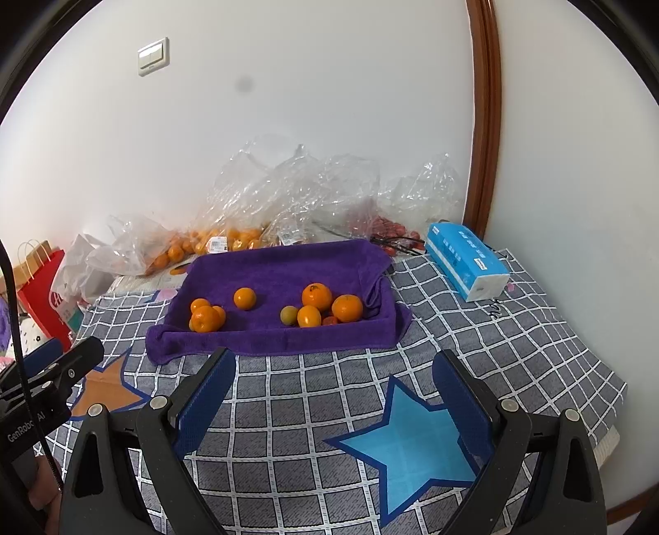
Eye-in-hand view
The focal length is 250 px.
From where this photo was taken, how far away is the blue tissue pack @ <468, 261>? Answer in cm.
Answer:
Maybe 35.1 cm.
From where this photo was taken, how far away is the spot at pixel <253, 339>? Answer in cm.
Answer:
Maybe 29.7 cm.
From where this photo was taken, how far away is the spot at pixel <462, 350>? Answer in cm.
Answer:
Maybe 29.2 cm.
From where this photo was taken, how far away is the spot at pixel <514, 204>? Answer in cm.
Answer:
Maybe 47.6 cm.
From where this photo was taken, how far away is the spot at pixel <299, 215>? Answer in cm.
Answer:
Maybe 46.2 cm.
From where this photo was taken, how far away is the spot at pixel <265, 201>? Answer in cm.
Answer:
Maybe 49.9 cm.
